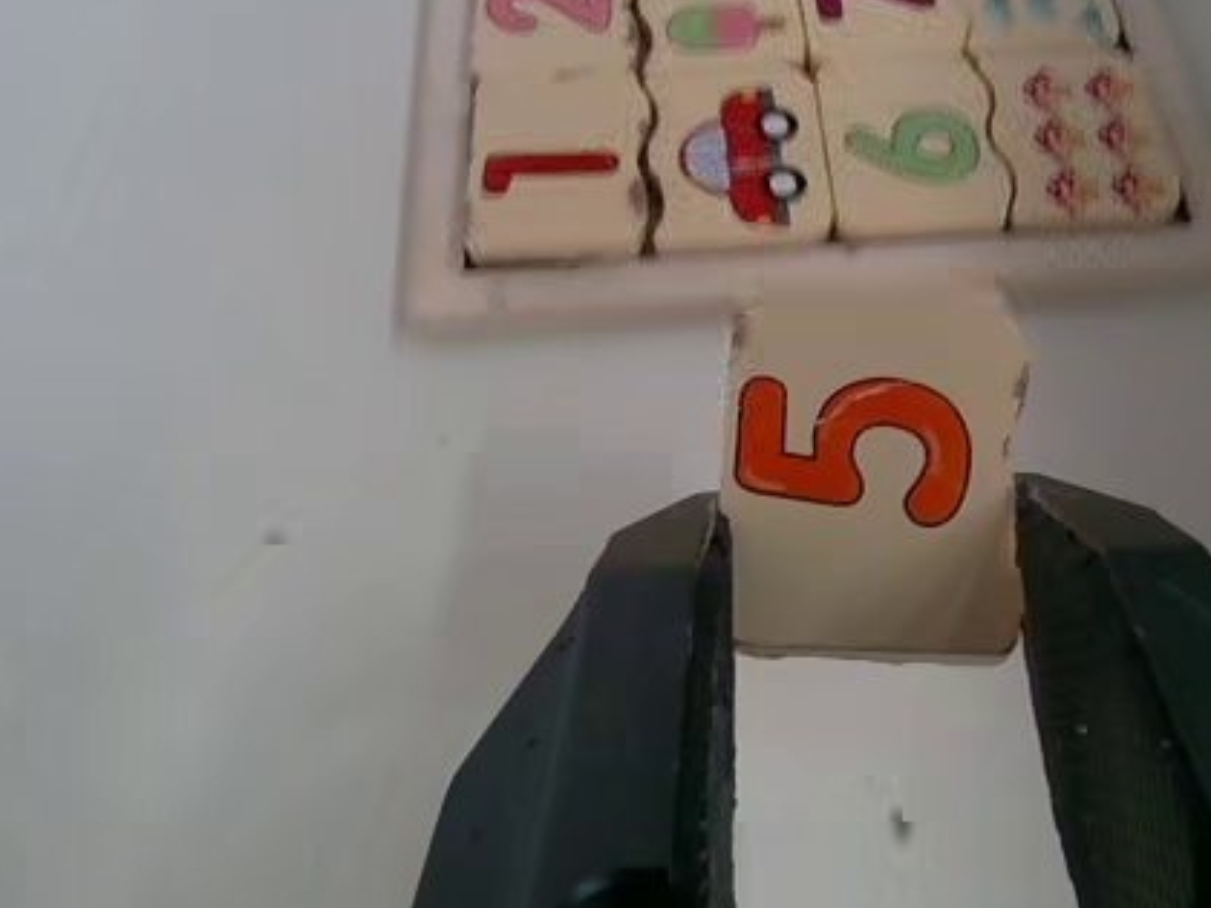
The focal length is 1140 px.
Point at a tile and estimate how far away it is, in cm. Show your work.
Pixel: (555, 145)
Edges: (471, 168), (638, 168)
Size in the image = 638 - 471 = 167 px
Physical size ~ 2.6 cm
Distance from the camera = focal length * physical size / size in the image = 1140 * 2.6 / 167 = 17.7 cm
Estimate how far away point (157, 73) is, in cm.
18.8
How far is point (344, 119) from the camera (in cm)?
18.4
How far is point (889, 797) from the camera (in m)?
0.13
